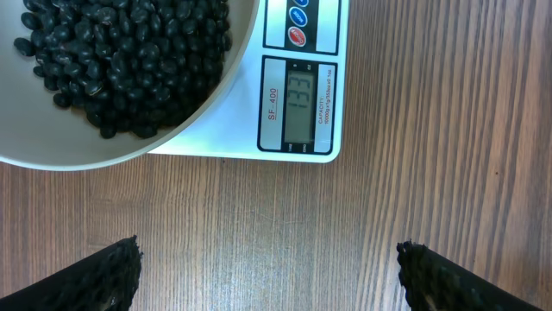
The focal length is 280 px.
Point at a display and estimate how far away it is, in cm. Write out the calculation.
Pixel: (297, 135)
Edges: (298, 143), (300, 71)
Size in pixels = sqrt((300 - 298)**2 + (143 - 71)**2) = 72 px
Physical size ~ 5.1 cm
Distance from the camera = focal length * physical size / size in pixels = 280 * 5.1 / 72 = 19.8 cm
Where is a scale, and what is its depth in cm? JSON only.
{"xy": [274, 121], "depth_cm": 20.0}
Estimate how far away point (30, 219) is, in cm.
21.8
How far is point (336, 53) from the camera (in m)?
0.20
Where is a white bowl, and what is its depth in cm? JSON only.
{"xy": [50, 141], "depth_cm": 14.4}
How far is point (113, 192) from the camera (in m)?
0.22
